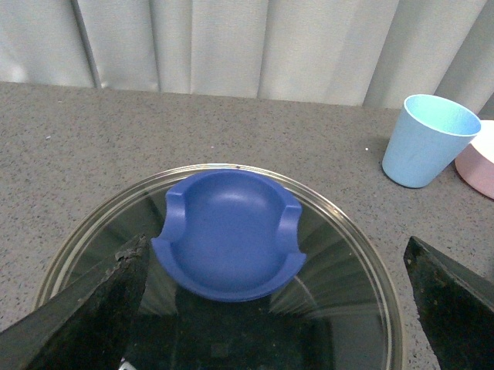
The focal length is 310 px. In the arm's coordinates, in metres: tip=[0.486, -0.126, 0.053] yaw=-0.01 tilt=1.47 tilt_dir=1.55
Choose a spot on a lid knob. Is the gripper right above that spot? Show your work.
Lid knob: at (228, 236)
Spot straight below the gripper: (272, 269)
Gap right in the picture ≈ -0.016 m
Gap up in the picture ≈ 0.016 m
Picture right, in the arm's axes = (cos(yaw), sin(yaw)) = (cos(-0.01), sin(-0.01)) = (1.000, -0.010)
Picture up, in the arm's axes = (-sin(yaw), cos(yaw)) = (0.010, 1.000)
Move = gap right × picture right + gap up × picture up = -0.016 × (1.000, -0.010) + 0.016 × (0.010, 1.000) = (-0.016, 0.016) m
New position = tip + move = (0.486, -0.126) + (-0.016, 0.016) = (0.470, -0.110) m
Distance to move = √((-0.016)² + 0.016²) = 0.023 m
Lined up (within 0.02 m)? 0.023 ≥ 0.02, so no
